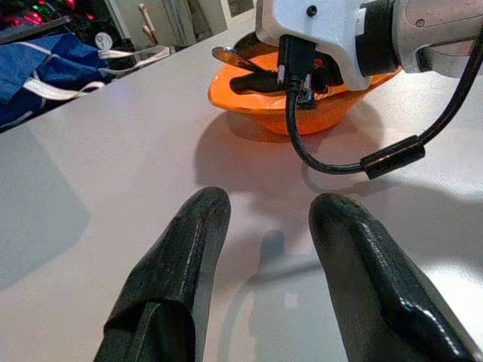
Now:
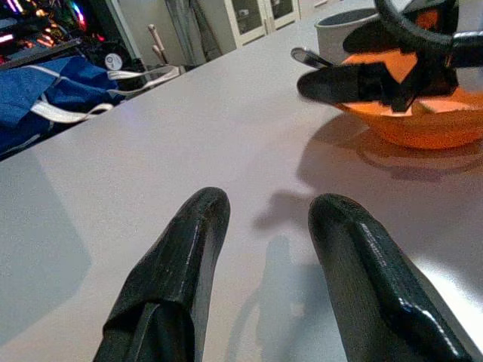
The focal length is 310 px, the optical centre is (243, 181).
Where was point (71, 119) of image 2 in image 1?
[63, 96]
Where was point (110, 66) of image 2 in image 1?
[100, 45]
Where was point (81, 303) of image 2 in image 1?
[81, 251]
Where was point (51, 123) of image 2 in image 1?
[43, 100]
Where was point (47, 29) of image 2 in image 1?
[35, 6]
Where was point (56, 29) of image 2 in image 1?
[43, 6]
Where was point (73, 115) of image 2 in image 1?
[65, 93]
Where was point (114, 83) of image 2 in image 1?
[105, 62]
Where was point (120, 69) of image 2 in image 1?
[110, 48]
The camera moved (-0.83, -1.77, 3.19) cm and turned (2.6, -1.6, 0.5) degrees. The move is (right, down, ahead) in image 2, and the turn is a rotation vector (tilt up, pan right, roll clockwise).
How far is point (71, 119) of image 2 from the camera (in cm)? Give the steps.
Match in image 1: (63, 96)
Lens distortion: small
Corrected for the turn = (63, 96) rotated by (-2.6, 1.6, -0.5) degrees = (76, 114)
Disparity in x = 76 - 71 = 5 px, too small to triangulate
Depth by eye ≈ 66.7 cm
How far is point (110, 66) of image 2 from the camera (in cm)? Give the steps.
Match in image 1: (100, 45)
Lens distortion: small
Corrected for the turn = (100, 45) rotated by (-2.6, 1.6, -0.5) degrees = (112, 64)
Disparity in x = 112 - 110 = 2 px, too small to triangulate
Depth by eye ≈ 92.2 cm
